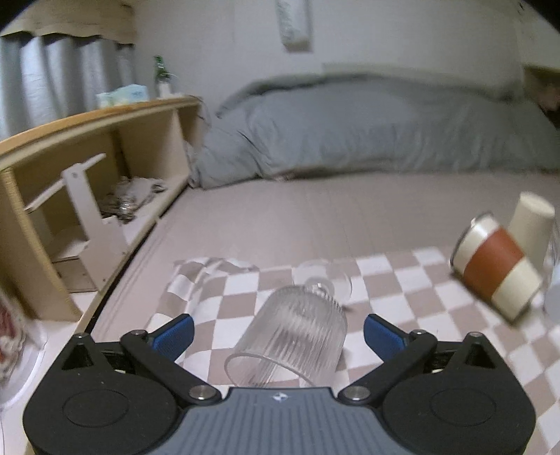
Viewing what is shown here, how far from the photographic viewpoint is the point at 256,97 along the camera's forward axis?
0.851 m

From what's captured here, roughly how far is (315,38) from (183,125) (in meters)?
0.721

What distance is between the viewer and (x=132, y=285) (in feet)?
1.318

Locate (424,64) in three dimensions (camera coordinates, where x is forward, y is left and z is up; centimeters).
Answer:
(88.5, -72.3, 94.7)

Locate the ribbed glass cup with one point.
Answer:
(297, 336)

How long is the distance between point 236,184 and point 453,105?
38.99 inches

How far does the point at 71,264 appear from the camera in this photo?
32.2 cm

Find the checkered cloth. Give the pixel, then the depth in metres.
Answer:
(402, 280), 0.274 metres

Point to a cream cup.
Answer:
(532, 227)

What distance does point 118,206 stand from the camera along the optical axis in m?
0.561

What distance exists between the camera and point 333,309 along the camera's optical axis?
0.185 meters

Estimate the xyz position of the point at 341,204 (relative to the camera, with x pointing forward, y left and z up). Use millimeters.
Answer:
(616, -152, 123)

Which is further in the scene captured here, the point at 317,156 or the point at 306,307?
the point at 317,156

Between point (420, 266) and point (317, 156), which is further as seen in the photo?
point (317, 156)

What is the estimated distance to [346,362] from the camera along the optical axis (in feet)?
0.667

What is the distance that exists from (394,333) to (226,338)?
0.172 m

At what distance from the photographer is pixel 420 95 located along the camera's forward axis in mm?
840

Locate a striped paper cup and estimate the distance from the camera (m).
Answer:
(497, 272), 0.194 m

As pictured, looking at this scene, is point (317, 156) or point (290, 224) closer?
point (290, 224)

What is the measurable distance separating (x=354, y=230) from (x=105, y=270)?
0.477 metres

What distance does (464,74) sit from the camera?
87.3 centimetres
